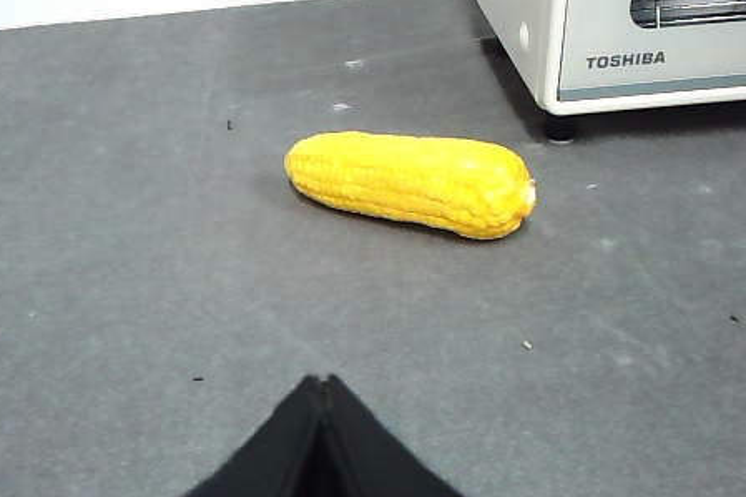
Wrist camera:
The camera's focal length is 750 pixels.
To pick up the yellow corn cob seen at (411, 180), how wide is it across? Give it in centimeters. 4.3 cm
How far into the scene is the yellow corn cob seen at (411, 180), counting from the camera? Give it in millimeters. 357 mm
